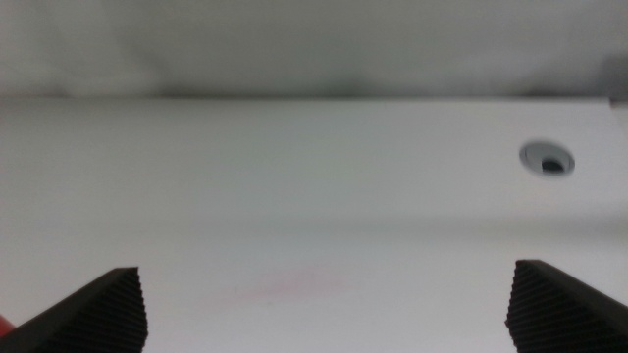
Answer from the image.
Compared with the fingertips, the round grey grommet sits off to the side by 234 mm to the right.
The gripper's remaining advance to be level with the round grey grommet is 346 mm.
